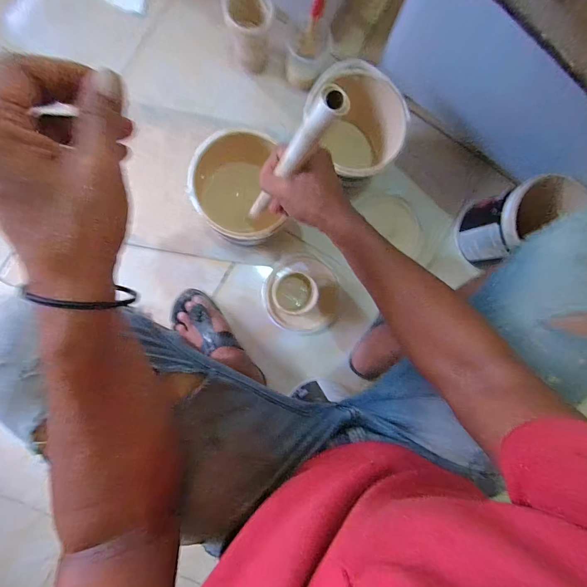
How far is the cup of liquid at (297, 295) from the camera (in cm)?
70.5
